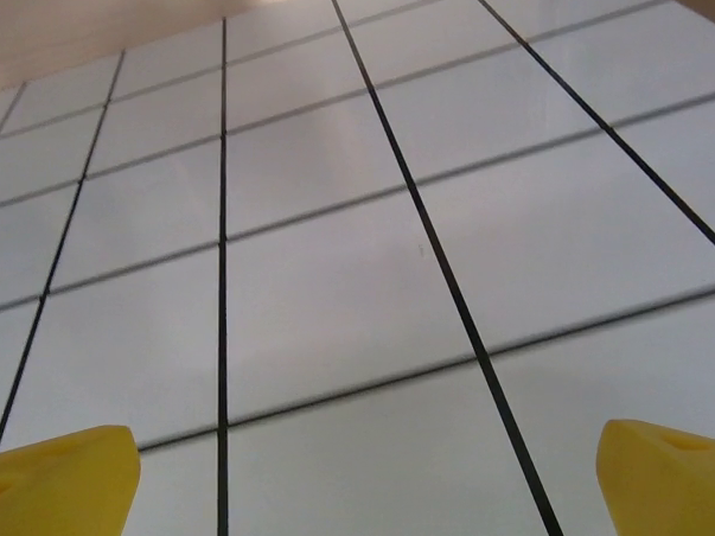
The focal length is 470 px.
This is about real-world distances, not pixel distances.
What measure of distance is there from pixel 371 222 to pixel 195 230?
0.097 meters

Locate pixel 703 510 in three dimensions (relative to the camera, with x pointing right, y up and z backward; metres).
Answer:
(0.049, -0.034, -0.065)

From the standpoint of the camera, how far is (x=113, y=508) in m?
0.085

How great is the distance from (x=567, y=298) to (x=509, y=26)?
0.729 feet

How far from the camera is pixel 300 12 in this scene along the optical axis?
40.5 centimetres

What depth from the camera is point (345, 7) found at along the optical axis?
39.0 centimetres

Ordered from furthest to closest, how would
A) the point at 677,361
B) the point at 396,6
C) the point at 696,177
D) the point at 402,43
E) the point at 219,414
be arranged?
the point at 396,6
the point at 402,43
the point at 696,177
the point at 219,414
the point at 677,361

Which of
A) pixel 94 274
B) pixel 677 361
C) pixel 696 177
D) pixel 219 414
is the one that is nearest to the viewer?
pixel 677 361

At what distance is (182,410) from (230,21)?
1.223 feet

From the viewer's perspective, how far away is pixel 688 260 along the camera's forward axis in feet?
0.579

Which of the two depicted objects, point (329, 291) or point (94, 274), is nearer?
point (329, 291)

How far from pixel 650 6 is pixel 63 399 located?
1.283 feet

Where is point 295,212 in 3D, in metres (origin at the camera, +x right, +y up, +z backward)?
(-0.032, 0.028, -0.242)

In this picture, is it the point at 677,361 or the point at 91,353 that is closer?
the point at 677,361

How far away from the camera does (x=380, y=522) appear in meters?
0.143

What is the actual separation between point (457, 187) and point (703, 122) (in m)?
0.118

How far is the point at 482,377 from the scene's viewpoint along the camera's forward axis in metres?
0.165

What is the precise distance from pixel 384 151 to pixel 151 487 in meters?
0.193

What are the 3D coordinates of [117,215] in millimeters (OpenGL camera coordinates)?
(-142, 31, -275)

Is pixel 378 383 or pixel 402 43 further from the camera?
pixel 402 43

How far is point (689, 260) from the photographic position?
17.6 cm

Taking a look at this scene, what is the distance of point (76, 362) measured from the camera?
210 mm

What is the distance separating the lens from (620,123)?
232 millimetres
